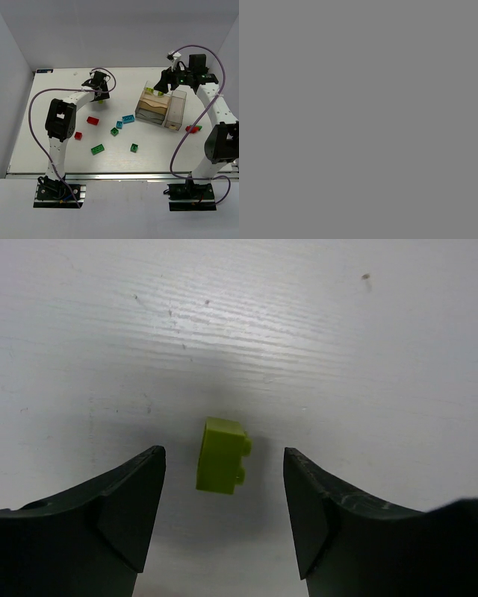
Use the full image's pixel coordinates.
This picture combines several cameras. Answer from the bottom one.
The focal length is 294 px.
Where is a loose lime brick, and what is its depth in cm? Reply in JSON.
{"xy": [222, 454], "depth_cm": 14.2}
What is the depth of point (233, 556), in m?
0.191
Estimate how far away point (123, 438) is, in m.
0.169
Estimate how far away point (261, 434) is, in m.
0.175
